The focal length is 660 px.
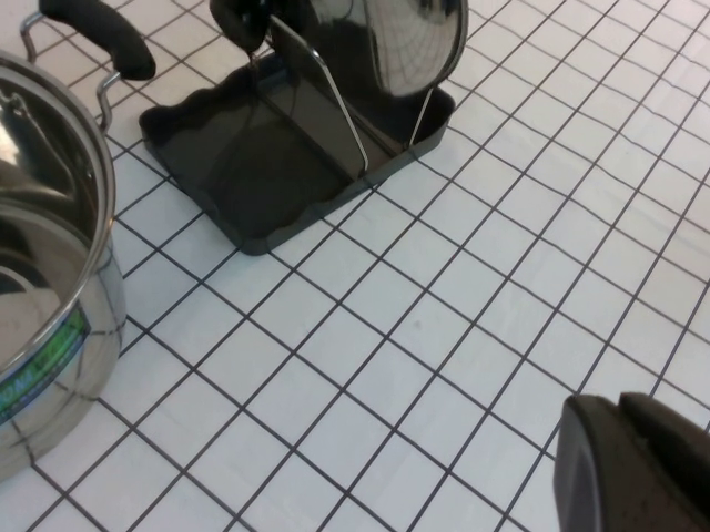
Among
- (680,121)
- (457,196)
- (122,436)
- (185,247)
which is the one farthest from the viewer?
(680,121)

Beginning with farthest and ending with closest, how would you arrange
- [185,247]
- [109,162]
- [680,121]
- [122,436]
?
1. [680,121]
2. [185,247]
3. [122,436]
4. [109,162]

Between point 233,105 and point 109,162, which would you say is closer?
point 109,162

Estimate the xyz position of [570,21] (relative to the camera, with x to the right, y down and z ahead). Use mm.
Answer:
(211, -245, 662)

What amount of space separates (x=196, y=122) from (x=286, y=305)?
7.00 inches

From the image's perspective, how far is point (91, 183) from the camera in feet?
1.206

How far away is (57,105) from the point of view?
37.7 cm

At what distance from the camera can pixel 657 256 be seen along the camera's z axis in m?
0.512

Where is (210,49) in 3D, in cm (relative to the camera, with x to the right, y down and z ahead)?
(-12.6, -19.0, 57.6)

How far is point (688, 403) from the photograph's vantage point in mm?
446

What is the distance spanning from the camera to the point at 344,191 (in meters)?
0.490

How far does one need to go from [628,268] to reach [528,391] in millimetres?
139

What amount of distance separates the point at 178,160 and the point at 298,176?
0.091 m

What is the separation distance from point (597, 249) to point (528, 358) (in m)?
0.117

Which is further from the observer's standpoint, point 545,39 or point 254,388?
point 545,39

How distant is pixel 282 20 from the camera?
42.5cm

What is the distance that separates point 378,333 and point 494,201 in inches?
6.09

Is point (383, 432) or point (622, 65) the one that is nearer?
point (383, 432)

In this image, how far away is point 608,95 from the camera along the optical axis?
60.7 centimetres

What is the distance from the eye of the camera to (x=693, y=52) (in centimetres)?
65.8

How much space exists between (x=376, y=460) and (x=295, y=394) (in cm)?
6.4

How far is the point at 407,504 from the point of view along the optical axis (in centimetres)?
38.7

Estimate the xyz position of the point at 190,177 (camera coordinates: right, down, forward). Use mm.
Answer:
(-124, -68, 496)
